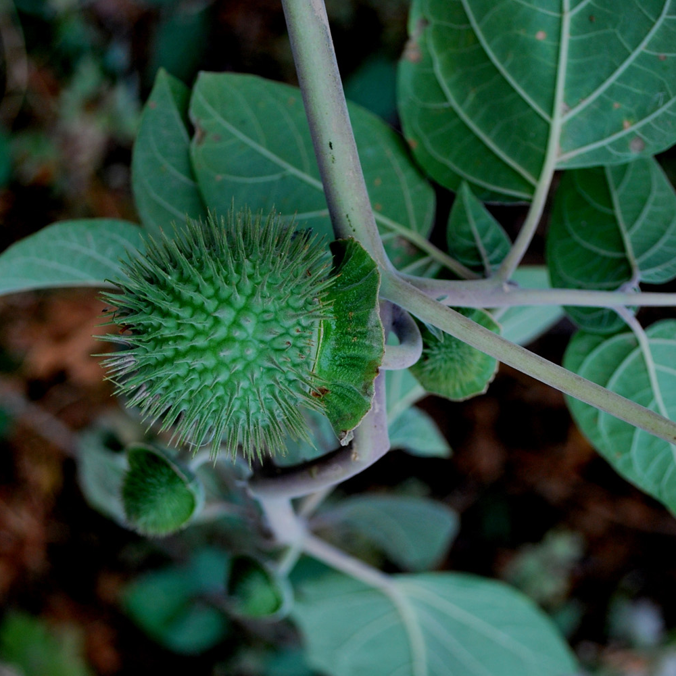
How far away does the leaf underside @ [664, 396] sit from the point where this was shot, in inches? 8.7 in
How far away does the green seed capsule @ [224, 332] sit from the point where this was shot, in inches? 6.4 in
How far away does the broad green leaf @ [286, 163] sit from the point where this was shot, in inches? 8.3 in
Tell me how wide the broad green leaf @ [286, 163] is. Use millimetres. 30 mm
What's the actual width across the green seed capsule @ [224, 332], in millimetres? 43 mm
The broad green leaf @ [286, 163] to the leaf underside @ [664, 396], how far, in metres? 0.108 m
